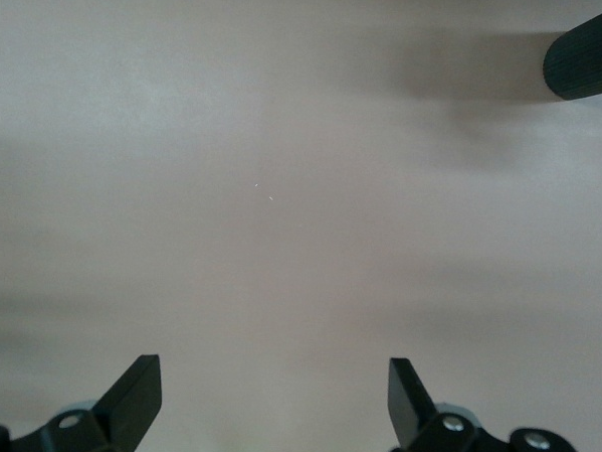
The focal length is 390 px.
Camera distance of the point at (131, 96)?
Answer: About 22.9 inches from the camera.
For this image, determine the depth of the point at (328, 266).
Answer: About 24.3 inches from the camera.
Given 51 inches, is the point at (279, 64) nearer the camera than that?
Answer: yes
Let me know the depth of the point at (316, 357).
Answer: The depth is 25.4 inches.
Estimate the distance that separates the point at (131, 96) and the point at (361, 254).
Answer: roughly 16.7 inches
